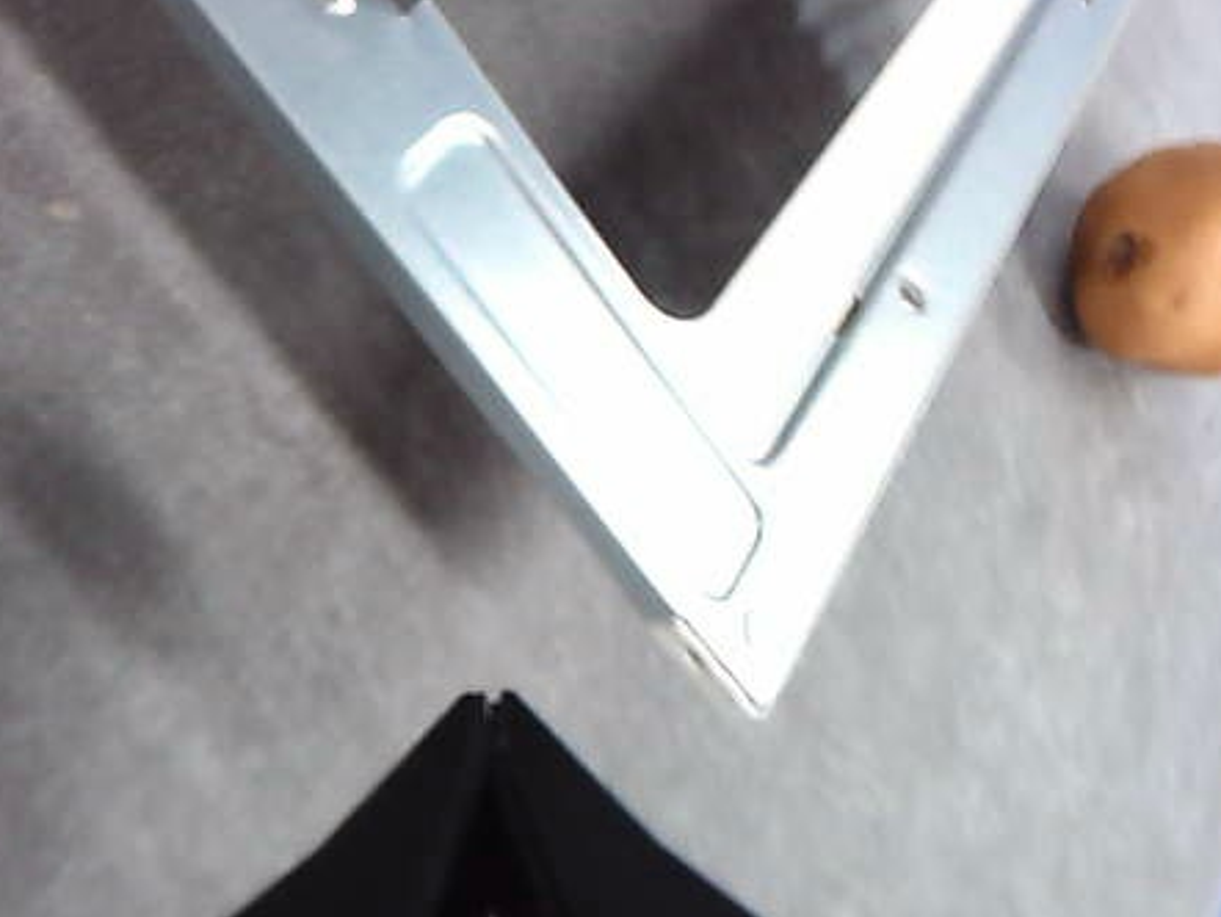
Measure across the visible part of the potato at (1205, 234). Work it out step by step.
Physical size ≈ 6.3 cm
Edges: (1205, 142), (1205, 377)
Size in the image = 377 - 142 = 235 px
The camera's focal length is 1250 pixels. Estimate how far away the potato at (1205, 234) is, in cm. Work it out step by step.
Depth = focal length × physical size / size in the image = 1250 × 6.3 / 235 = 33.5 cm
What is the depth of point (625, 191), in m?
0.242
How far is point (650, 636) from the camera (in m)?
0.228
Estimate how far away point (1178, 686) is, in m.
0.368
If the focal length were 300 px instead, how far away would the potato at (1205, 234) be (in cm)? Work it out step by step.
Depth = focal length × physical size / size in the image = 300 × 6.3 / 235 = 8.0 cm
